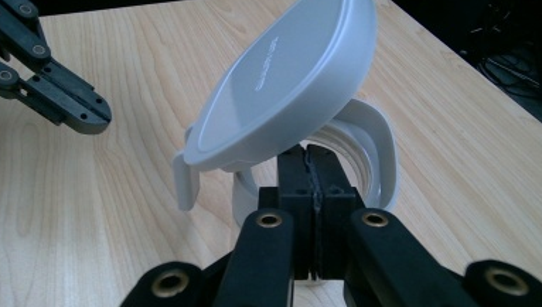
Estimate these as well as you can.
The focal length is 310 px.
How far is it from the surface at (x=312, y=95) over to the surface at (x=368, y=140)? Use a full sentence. The distance of the surface at (x=312, y=95) from the surface at (x=368, y=140) is about 96 millimetres.
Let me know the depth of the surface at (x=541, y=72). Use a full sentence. The surface at (x=541, y=72) has a depth from the camera of 1380 millimetres.
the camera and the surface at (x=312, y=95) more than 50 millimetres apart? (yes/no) yes
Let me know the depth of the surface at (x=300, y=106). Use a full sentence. The surface at (x=300, y=106) is at a depth of 82 millimetres.
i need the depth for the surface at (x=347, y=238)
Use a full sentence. In this image, the depth of the surface at (x=347, y=238) is roughly 71 millimetres.
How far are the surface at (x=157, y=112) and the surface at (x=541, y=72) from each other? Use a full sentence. distance from the surface at (x=157, y=112) to the surface at (x=541, y=72) is roughly 1778 millimetres
